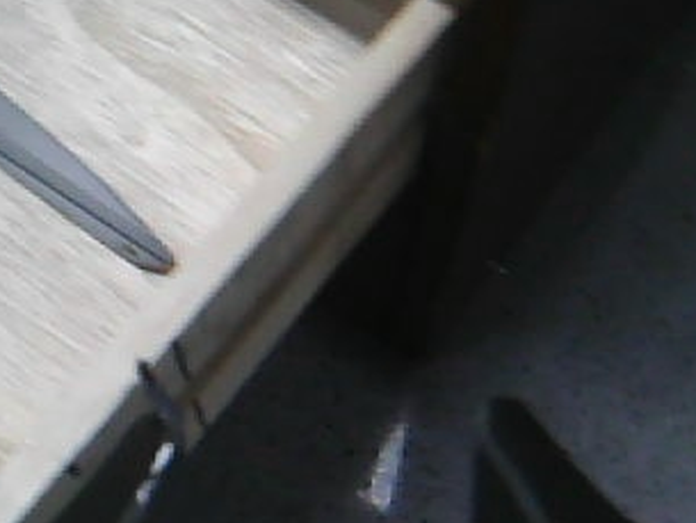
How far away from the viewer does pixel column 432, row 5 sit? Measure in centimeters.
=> Depth: 21.6 centimeters.
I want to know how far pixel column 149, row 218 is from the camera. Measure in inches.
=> I'd estimate 10.0 inches.
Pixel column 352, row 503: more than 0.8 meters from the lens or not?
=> No
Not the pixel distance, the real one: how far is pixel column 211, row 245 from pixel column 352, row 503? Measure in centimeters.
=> 17.1 centimeters or so.
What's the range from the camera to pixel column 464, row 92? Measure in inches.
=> Its depth is about 8.9 inches.
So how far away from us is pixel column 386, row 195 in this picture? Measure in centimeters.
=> Roughly 25.5 centimeters from the viewpoint.
